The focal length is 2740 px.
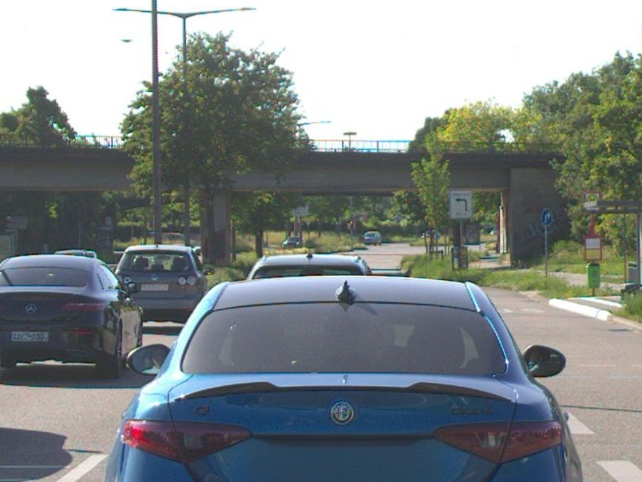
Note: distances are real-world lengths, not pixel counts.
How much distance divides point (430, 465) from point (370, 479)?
0.72 feet

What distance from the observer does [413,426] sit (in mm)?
9415

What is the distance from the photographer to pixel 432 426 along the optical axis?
9.43 metres

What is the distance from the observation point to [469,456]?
9455mm

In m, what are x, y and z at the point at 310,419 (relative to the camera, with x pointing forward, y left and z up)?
(9.42, 0.04, -0.61)

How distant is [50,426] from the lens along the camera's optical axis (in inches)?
915

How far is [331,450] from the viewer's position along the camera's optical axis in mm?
9449

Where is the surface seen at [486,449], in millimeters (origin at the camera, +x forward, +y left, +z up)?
(9466, -573, -718)

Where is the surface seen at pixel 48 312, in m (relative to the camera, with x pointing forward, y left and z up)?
(30.92, 3.06, -0.81)

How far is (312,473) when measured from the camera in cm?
948

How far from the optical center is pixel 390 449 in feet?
30.9

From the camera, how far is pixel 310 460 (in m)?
9.46

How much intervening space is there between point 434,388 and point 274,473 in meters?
0.65

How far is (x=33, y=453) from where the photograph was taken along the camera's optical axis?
2032cm
